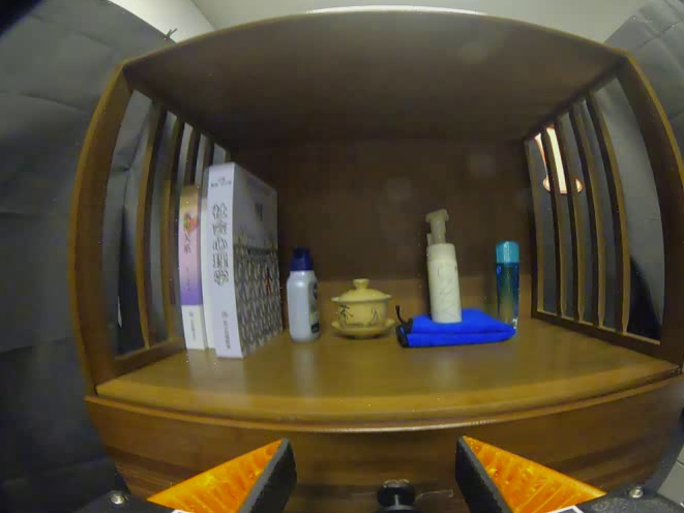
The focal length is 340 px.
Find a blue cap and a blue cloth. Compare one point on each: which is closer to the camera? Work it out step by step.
Blue cap: at (508, 249), depth ≈ 44.8 cm
Blue cloth: at (480, 330), depth ≈ 39.1 cm
Compare the depths: 39.1 < 44.8
Answer: blue cloth
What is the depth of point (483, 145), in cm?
52.8
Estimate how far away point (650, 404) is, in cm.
20.7
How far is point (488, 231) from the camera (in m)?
0.544
